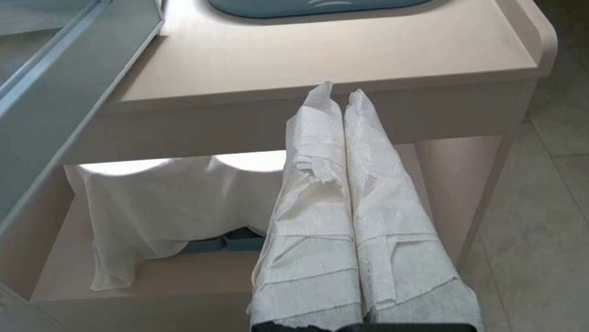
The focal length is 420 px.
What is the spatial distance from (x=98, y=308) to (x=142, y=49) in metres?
0.619

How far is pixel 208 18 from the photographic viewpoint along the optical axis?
51.5cm

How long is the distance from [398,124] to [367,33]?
107 millimetres

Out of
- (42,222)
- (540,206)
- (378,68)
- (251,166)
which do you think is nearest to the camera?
(378,68)

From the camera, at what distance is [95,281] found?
855 millimetres

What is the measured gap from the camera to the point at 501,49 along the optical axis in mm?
418

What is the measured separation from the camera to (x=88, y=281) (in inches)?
34.09

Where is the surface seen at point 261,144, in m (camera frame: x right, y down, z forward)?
(-0.038, -0.025, 0.484)

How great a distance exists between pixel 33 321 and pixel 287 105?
0.830m

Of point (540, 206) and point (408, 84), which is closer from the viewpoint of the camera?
point (408, 84)

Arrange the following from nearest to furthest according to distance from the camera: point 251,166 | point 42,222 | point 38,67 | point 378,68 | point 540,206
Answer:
point 38,67 < point 378,68 < point 251,166 < point 42,222 < point 540,206

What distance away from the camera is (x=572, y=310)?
3.615 ft

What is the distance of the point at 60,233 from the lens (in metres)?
0.938

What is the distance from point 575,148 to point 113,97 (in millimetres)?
1483

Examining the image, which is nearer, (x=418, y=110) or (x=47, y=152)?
(x=47, y=152)

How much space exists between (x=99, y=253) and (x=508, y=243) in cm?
107.0

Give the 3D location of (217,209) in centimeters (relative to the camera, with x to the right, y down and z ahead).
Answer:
(-13.5, 7.4, 74.7)

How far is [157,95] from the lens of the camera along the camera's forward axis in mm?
432

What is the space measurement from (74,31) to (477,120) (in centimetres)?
40.9

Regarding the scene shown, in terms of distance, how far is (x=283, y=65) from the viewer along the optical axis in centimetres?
44.1

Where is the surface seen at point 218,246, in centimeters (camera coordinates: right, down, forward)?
(-15.2, 15.9, 86.0)

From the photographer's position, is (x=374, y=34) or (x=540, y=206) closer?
(x=374, y=34)

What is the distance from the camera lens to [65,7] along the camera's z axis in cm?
36.4
